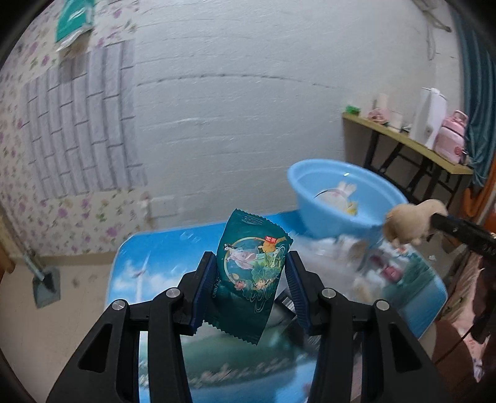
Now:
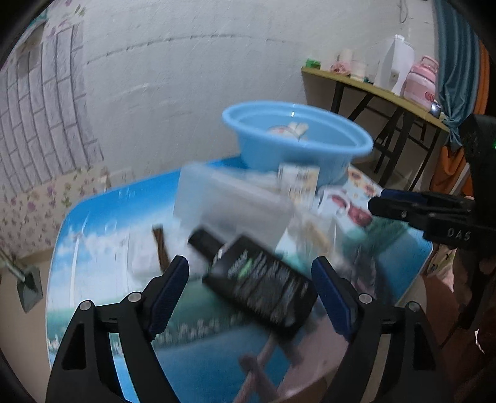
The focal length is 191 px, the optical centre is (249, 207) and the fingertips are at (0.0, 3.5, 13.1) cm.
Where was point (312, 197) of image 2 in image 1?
[360, 262]
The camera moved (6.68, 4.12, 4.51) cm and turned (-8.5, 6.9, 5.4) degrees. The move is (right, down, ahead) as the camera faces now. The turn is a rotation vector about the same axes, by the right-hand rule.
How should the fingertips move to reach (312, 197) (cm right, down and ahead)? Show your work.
Same point in image 1: (360, 262)
Lens distortion: too large to triangulate
Estimated depth ≈ 22.8 cm
Right of the camera ≈ 7.8 cm
Down from the camera ≈ -1.2 cm
From the fingertips = (right, down, depth) − fingertips = (7.8, -1.2, 22.8) − (0.0, 3.5, 13.1) = (7.8, -4.7, 9.7) cm
Between the fingers? no
